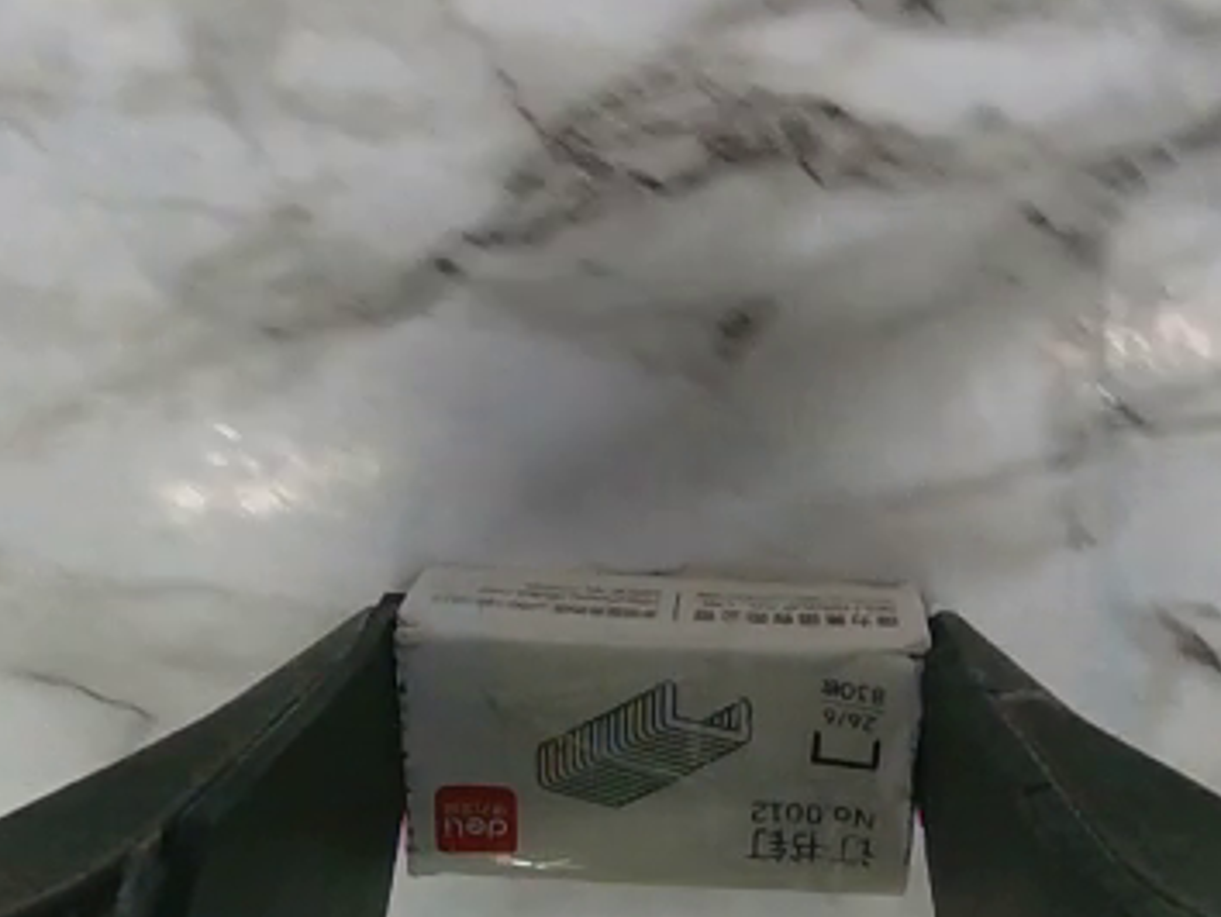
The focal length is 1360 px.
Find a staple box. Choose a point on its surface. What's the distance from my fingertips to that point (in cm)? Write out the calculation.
Where the fingertips would meet: at (661, 638), depth ≈ 14.9 cm
Staple box: at (660, 736), depth ≈ 13.7 cm
Ahead = object depth − fingertip depth = 13.7 − 14.9 = -1.2 cm
Right of the fingertips ≈ 0.0 cm
Down from the fingertips ≈ 0.8 cm
Distance = √(ahead² + right² + down²) = √((-1.2)² + 0.0² + 0.8²) = 1.4 cm
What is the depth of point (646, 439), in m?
0.143
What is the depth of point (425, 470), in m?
0.145
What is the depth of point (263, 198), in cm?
13.3
